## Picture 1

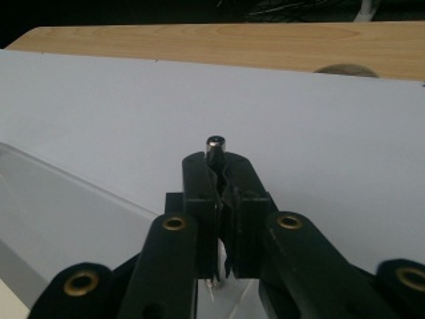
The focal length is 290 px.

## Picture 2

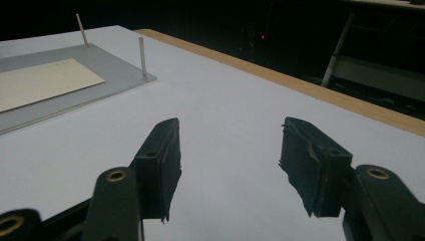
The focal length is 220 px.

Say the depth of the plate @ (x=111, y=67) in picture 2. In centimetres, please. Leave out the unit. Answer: 39.5
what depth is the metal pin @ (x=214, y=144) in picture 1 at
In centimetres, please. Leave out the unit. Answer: 9.8
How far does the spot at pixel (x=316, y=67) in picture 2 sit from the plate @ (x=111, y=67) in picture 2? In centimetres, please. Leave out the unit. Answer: 171.6
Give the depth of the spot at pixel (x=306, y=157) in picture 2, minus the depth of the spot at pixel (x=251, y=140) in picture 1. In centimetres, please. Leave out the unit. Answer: -9.5
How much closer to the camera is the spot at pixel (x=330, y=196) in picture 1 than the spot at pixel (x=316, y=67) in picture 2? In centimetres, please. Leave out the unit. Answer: 159.1
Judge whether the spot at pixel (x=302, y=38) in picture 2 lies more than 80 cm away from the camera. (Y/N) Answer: Y
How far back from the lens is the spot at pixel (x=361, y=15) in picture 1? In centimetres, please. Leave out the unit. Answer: 138.4
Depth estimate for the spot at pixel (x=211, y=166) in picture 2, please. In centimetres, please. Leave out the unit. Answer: 22.1
